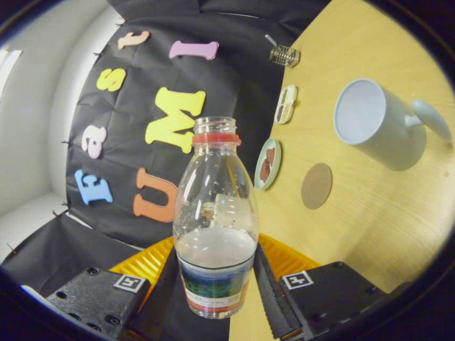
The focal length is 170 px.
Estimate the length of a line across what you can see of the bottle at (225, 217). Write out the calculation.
True span: about 5.2 cm
Edges: (174, 217), (258, 217)
Span in pixels = 258 - 174 = 84 px
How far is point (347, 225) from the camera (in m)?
0.17
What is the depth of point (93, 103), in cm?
94.1
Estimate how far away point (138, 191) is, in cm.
95.5
